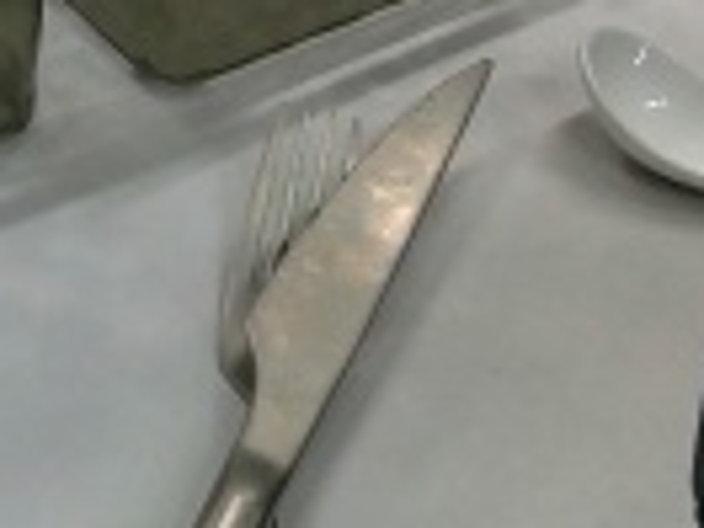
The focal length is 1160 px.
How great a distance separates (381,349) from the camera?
0.24 m

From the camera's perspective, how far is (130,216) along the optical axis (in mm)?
247

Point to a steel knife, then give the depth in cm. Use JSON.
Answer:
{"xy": [306, 376], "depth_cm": 20.9}

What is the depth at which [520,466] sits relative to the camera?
0.23 m

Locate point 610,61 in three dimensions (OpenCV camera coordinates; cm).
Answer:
(6.1, -5.0, 29.3)

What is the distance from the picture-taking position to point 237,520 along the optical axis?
7.42 inches

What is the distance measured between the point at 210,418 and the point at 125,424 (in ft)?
0.05

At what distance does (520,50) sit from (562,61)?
12 mm

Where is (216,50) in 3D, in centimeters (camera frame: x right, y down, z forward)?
(-3.3, -5.1, 27.6)

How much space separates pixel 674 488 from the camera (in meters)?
0.23

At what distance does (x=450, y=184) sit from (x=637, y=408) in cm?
6.9

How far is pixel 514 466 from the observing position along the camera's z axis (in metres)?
0.23

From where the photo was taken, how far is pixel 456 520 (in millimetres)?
215

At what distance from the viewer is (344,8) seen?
0.30 m

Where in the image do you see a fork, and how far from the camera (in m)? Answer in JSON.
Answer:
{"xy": [269, 200], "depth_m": 0.259}
